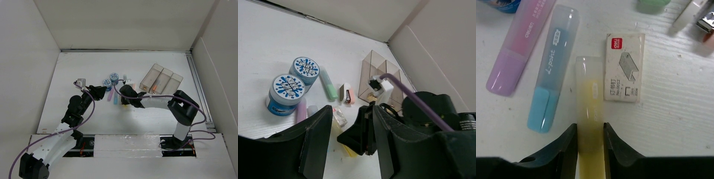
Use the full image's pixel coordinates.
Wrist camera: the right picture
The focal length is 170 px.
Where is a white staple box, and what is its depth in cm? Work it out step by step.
Pixel: (624, 66)
Edge pixels: (621, 101), (626, 33)
Apparent size = sqrt((626 - 621)^2 + (101 - 33)^2) = 68 px
Physical size ≈ 5.4 cm
Depth = focal length * physical size / apparent size = 170 * 5.4 / 68 = 13.5 cm
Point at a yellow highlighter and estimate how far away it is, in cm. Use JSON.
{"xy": [590, 98], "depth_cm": 14.1}
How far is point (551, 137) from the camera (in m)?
0.178
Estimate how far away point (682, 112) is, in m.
0.150
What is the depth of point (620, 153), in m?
0.081
